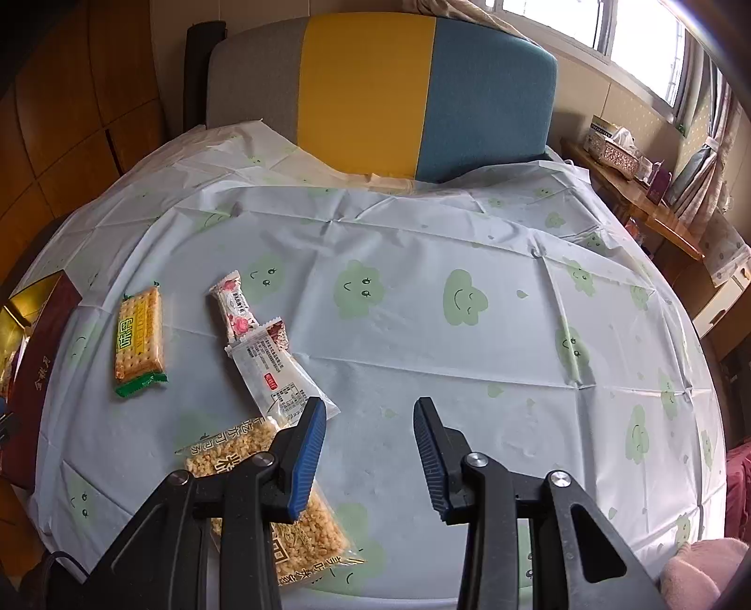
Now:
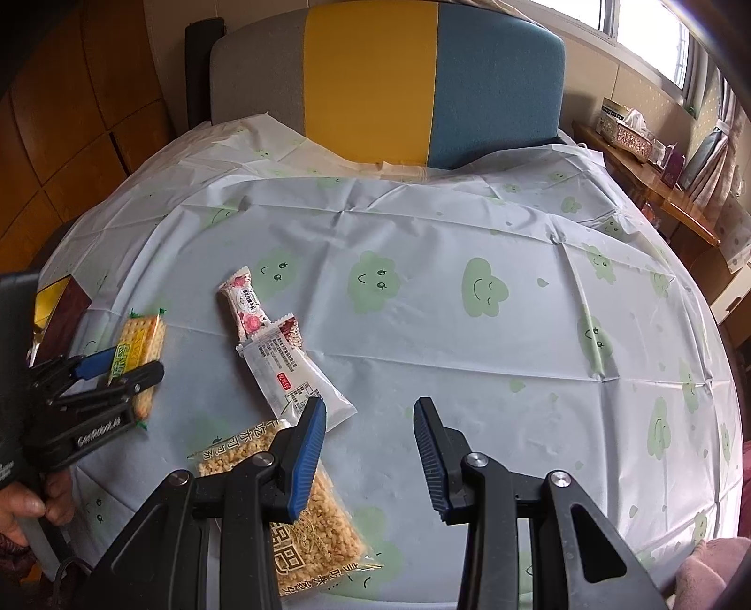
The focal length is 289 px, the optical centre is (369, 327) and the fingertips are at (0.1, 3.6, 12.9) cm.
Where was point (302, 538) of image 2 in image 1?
[286, 532]
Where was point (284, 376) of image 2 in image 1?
[271, 376]
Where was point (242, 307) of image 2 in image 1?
[231, 310]
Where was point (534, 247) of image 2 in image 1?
[515, 260]
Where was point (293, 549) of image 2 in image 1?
[277, 543]
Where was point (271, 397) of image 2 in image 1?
[257, 396]
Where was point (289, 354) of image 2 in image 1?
[277, 355]
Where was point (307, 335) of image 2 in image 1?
[293, 338]
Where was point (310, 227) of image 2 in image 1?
[300, 235]
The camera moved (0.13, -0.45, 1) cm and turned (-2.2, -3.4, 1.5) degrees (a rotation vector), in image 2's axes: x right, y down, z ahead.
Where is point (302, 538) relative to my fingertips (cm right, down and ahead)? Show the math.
In image 1: (286, 532)
Lens distortion: too large to triangulate
Depth ≈ 12.2 cm
Right of the camera ≈ -3.6 cm
Down from the camera ≈ 11.4 cm
From the fingertips = (right, down, depth) - fingertips = (-3.6, 11.4, 12.2) - (0.1, 3.6, 12.9) = (-3.7, 7.8, -0.7) cm
Between the fingers? no
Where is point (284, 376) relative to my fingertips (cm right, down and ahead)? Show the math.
In image 1: (271, 376)
Lens distortion: too large to triangulate
Depth ≈ 18.8 cm
Right of the camera ≈ -5.7 cm
Down from the camera ≈ 3.3 cm
From the fingertips = (right, down, depth) - fingertips = (-5.7, 3.3, 18.8) - (0.1, 3.6, 12.9) = (-5.8, -0.3, 5.9) cm
Between the fingers? no
